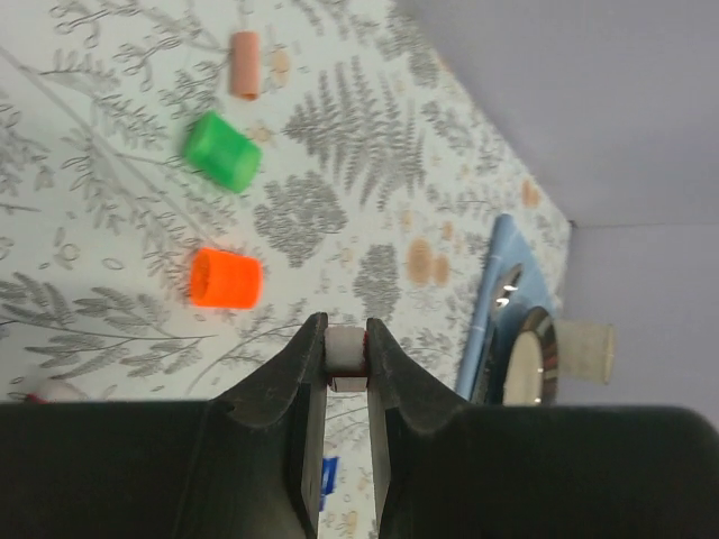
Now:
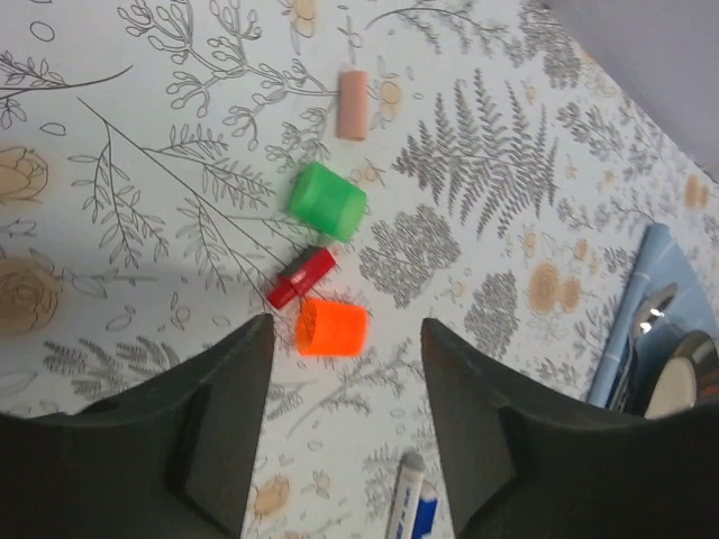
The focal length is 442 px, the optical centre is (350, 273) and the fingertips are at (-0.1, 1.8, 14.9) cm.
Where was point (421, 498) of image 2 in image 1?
[324, 457]
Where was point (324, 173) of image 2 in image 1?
[219, 125]
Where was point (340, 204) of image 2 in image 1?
[235, 159]
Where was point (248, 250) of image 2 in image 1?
[142, 192]
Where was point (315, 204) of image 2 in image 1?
[210, 155]
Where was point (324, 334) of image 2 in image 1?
[221, 286]
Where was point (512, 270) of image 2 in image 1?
[392, 242]
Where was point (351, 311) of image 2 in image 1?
[247, 266]
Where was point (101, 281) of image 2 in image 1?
out of view
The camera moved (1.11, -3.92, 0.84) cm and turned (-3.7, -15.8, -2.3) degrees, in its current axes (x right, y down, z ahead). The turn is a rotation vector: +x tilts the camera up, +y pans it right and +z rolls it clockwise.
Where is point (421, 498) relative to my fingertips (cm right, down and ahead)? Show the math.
Same point in image 1: (324, 457)
Lens distortion: small
Corrected for the turn = (324, 457) rotated by (3.7, 15.8, 2.3) degrees = (440, 429)
Disparity in y = 429 - 498 = -69 px
Pixels from centre = 429 - 273 = 156 px
Depth = (focal length × move down - pixels from centre × move ahead) / disparity = (442 × (-3.92) - 156 × 0.84) / (-69) = (-1732.64 - 131.04) / (-69) = -1863.68 / (-69) = 27.0 cm
Right of the camera = (x - centre x) × depth / focal length = (421 - 350) × 27.0 / 442 = 4.3 cm
Down from the camera = (y - centre y) × depth / focal length = (498 - 273) × 27.0 / 442 = 13.7 cm
Offset = (right, down, depth) - fingertips = (4.3, 13.7, 27.0) - (-0.1, 1.8, 14.9) = (4.4, 11.9, 12.1) cm
If I closed now, would that point be between the fingertips? no
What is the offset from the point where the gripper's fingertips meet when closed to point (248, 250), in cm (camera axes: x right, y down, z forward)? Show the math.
Same point in image 1: (142, 192)
Lens distortion: small
Corrected for the turn = (142, 192) rotated by (3.7, 15.8, 2.3) degrees = (279, 165)
Disparity in y = 165 - 250 = -85 px
Pixels from centre = 165 - 273 = -108 px
Depth = (focal length × move down - pixels from centre × move ahead) / disparity = (442 × (-3.92) - (-108) × 0.84) / (-85) = (-1732.64 - (-90.72)) / (-85) = -1641.92 / (-85) = 19.3 cm
Right of the camera = (x - centre x) × depth / focal length = (248 - 350) × 19.3 / 442 = -4.5 cm
Down from the camera = (y - centre y) × depth / focal length = (250 - 273) × 19.3 / 442 = -1.0 cm
Offset = (right, down, depth) - fingertips = (-4.5, -1.0, 19.3) - (-0.1, 1.8, 14.9) = (-4.4, -2.8, 4.4) cm
If I closed now, would that point be between the fingertips? no
